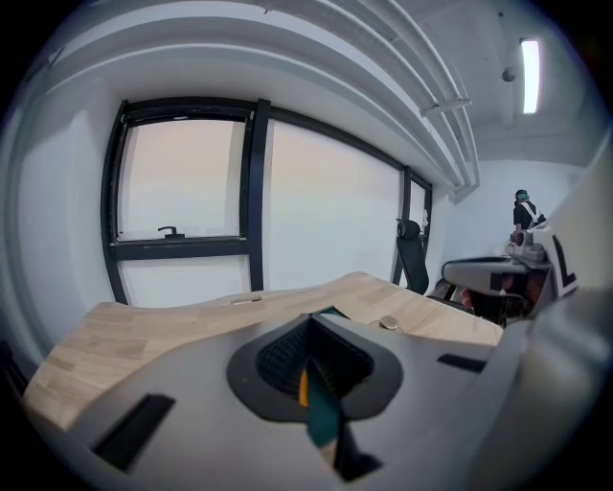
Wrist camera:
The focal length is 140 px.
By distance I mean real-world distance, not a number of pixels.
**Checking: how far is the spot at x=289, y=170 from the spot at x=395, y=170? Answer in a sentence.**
I'd say 1264mm.

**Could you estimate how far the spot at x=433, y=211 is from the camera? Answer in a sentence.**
It's 1845mm away.

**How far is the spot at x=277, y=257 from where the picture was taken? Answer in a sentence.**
The camera is 917mm from the spot at x=277, y=257.

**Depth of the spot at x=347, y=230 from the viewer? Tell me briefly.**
1156mm or so.

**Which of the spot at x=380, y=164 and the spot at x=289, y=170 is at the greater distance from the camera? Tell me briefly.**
The spot at x=380, y=164.

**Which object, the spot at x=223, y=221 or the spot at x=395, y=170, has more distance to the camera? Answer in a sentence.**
The spot at x=395, y=170 lies farther out.

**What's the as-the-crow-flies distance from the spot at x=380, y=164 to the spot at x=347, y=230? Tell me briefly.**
Close to 795mm.

